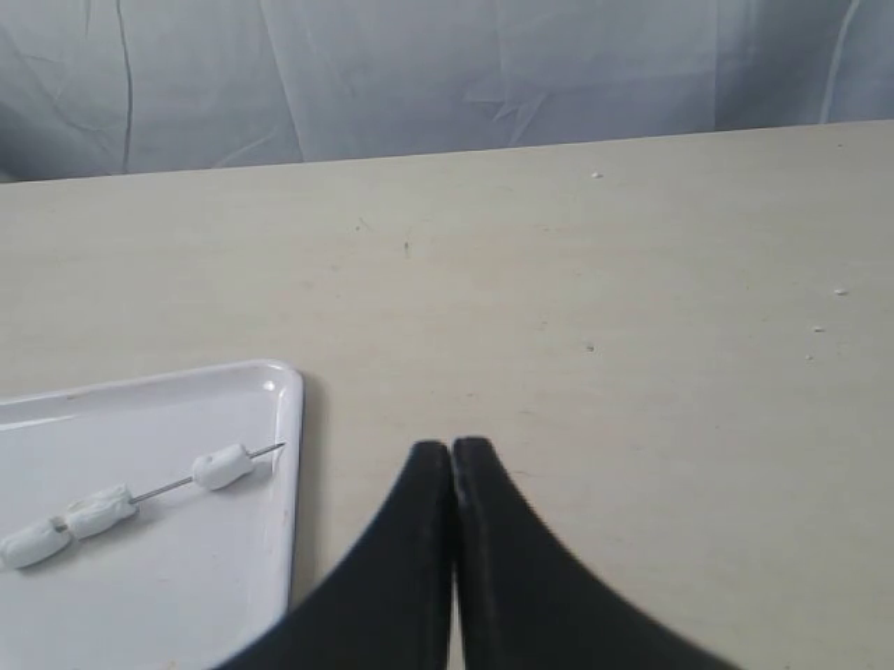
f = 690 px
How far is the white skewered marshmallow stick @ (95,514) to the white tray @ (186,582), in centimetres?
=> 6.6cm.
